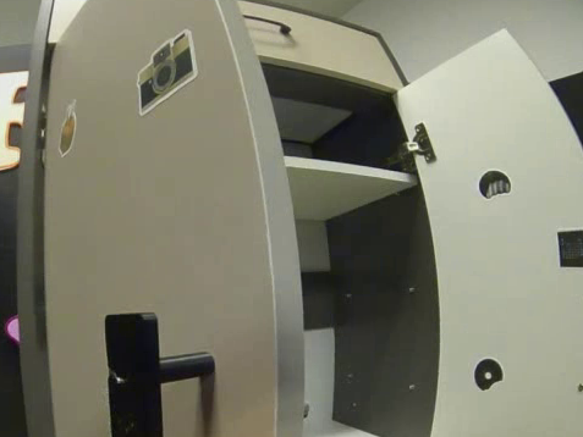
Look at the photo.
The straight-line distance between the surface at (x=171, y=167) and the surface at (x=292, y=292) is nine centimetres.
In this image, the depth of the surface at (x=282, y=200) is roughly fourteen centimetres.
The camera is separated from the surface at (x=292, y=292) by thirteen centimetres.
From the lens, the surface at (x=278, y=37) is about fifty centimetres away.
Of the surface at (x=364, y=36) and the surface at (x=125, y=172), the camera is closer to the surface at (x=125, y=172).
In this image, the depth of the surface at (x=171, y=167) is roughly seventeen centimetres.
